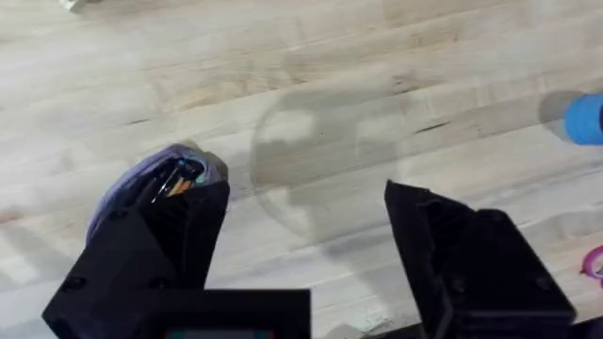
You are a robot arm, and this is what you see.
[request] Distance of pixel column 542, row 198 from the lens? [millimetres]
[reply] roughly 514 millimetres
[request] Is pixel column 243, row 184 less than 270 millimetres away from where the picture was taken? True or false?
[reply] false
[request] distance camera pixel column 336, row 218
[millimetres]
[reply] roughly 491 millimetres
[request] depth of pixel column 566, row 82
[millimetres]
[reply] roughly 507 millimetres
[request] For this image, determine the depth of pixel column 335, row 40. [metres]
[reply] roughly 0.478 metres
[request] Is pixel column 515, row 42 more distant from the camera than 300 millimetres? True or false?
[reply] true
